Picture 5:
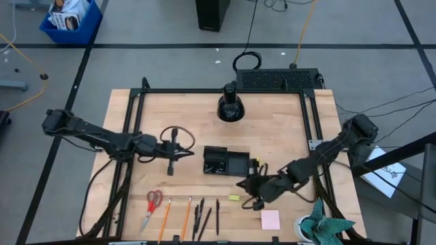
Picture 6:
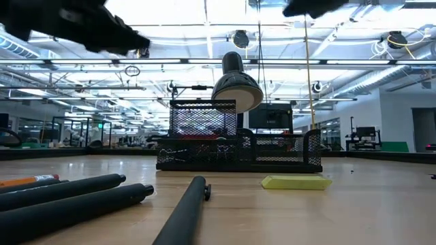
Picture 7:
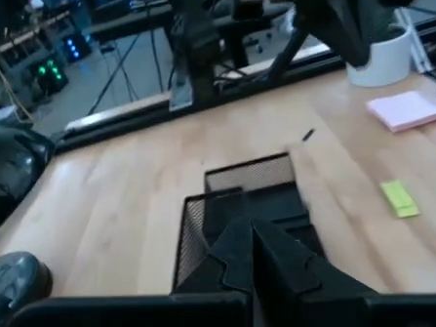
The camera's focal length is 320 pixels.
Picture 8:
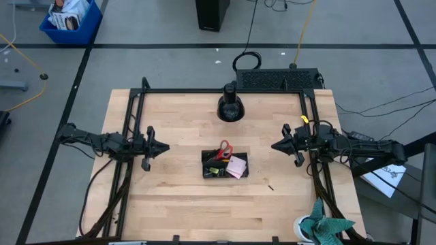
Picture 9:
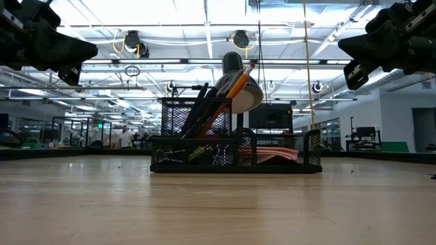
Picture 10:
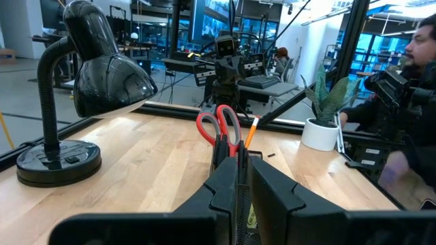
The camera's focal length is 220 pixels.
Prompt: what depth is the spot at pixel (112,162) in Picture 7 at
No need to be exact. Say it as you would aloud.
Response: Fifty-eight centimetres.

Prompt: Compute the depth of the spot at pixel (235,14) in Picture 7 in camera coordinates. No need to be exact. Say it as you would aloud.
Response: Twenty-nine centimetres.

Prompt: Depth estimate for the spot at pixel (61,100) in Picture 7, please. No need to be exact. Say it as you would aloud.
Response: Three hundred ninety-nine centimetres.

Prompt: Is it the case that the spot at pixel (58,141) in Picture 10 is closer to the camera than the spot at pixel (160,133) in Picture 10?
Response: Yes.

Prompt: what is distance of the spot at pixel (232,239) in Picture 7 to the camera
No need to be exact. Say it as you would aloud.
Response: Eight centimetres.

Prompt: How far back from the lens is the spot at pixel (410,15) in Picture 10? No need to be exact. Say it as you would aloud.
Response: Four hundred twenty centimetres.

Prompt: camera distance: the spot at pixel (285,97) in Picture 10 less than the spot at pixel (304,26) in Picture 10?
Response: Yes.

